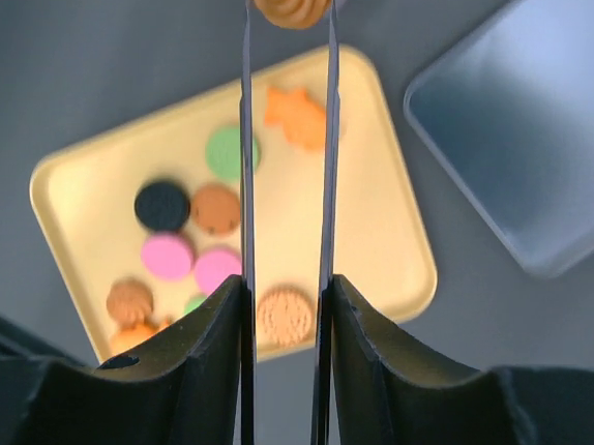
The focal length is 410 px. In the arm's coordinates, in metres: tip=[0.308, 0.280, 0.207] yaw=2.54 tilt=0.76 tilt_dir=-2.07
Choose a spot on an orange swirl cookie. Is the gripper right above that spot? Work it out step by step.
Orange swirl cookie: pixel (285, 313)
Going straight down, the gripper lands at: (313, 225)
Error right in the picture ~ -0.022 m
Error up in the picture ~ -0.074 m
Picture right, in the arm's axes = (cos(yaw), sin(yaw)) = (cos(2.54), sin(2.54)) = (-0.824, 0.566)
Picture up, in the arm's axes = (-sin(yaw), cos(yaw)) = (-0.566, -0.824)
Move = error right * picture right + error up * picture up = -0.022 * (-0.824, 0.566) + (-0.074) * (-0.566, -0.824) = (0.060, 0.049) m
Target = tip + move = (0.308, 0.280) + (0.060, 0.049) = (0.368, 0.329) m
Distance to move = sqrt(0.060**2 + 0.049**2) = 0.077 m
Lined up (within 0.02 m)? 0.077 >= 0.02, so no
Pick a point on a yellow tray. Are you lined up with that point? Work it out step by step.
Yellow tray: pixel (85, 185)
Going straight down, the gripper lands at: (313, 225)
Error right in the picture ~ -0.198 m
Error up in the picture ~ 0.031 m
Picture right, in the arm's axes = (cos(yaw), sin(yaw)) = (cos(2.54), sin(2.54)) = (-0.824, 0.566)
Picture up, in the arm's axes = (-sin(yaw), cos(yaw)) = (-0.566, -0.824)
Move = error right * picture right + error up * picture up = -0.198 * (-0.824, 0.566) + 0.031 * (-0.566, -0.824) = (0.146, -0.138) m
Target = tip + move = (0.308, 0.280) + (0.146, -0.138) = (0.454, 0.142) m
Distance to move = sqrt(0.146**2 + (-0.138)**2) = 0.201 m
Lined up (within 0.02 m)? 0.201 >= 0.02, so no
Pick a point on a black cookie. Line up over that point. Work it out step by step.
Black cookie: pixel (160, 201)
Going straight down, the gripper lands at: (313, 225)
Error right in the picture ~ -0.125 m
Error up in the picture ~ 0.019 m
Picture right, in the arm's axes = (cos(yaw), sin(yaw)) = (cos(2.54), sin(2.54)) = (-0.824, 0.566)
Picture up, in the arm's axes = (-sin(yaw), cos(yaw)) = (-0.566, -0.824)
Move = error right * picture right + error up * picture up = -0.125 * (-0.824, 0.566) + 0.019 * (-0.566, -0.824) = (0.092, -0.086) m
Target = tip + move = (0.308, 0.280) + (0.092, -0.086) = (0.400, 0.194) m
Distance to move = sqrt(0.092**2 + (-0.086)**2) = 0.126 m
Lined up before moving (within 0.02 m)? 0.126 >= 0.02, so no
